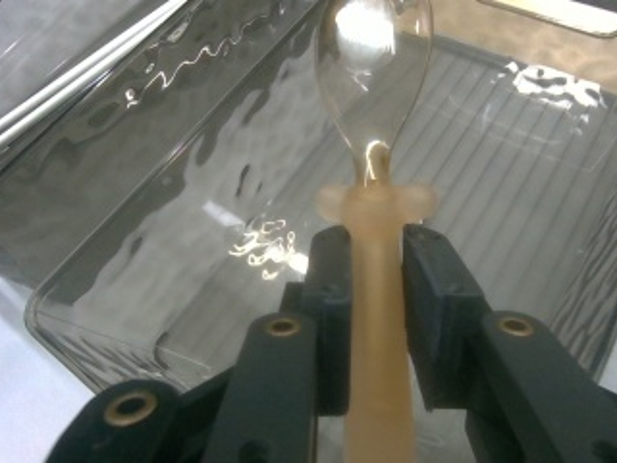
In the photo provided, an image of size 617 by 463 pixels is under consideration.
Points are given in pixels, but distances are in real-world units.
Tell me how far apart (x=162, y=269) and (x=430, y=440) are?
0.435 ft

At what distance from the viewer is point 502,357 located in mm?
60

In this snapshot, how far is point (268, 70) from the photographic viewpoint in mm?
181

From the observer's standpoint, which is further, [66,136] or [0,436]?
[0,436]

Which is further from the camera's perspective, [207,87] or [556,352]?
[207,87]

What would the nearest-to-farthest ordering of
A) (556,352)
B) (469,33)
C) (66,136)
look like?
(556,352)
(66,136)
(469,33)

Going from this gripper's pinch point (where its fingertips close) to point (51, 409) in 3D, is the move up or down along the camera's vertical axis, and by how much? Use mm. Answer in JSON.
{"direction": "down", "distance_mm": 75}

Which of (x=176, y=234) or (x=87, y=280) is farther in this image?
(x=176, y=234)

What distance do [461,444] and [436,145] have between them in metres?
0.149

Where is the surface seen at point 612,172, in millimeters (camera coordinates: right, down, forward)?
(155, -30, 202)

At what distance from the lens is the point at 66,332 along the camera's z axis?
0.146 m

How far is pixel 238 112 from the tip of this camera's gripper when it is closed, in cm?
9.9

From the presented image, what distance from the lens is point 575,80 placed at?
230 millimetres

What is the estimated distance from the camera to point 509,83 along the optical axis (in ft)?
0.786

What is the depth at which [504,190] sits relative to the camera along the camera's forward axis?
0.210 m

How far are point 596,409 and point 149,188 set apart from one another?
0.148 metres

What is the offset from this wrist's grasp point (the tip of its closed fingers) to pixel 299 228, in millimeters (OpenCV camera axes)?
(-21, -10, 110)

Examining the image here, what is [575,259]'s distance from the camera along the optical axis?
18.6cm

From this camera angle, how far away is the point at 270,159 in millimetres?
212

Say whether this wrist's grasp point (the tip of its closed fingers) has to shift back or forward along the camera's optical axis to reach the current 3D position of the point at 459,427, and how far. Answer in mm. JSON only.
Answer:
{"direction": "forward", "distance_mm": 53}

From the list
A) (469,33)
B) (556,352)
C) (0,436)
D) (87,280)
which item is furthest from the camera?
(469,33)

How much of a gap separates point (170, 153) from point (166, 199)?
0.019m

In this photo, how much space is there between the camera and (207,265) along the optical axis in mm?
210

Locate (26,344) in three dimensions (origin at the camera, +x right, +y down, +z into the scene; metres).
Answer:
(-0.142, 0.057, 0.220)

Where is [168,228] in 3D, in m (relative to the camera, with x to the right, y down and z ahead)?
(-0.057, -0.001, 0.176)

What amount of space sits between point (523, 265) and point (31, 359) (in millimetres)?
244

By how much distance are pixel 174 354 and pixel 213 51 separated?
0.152 meters
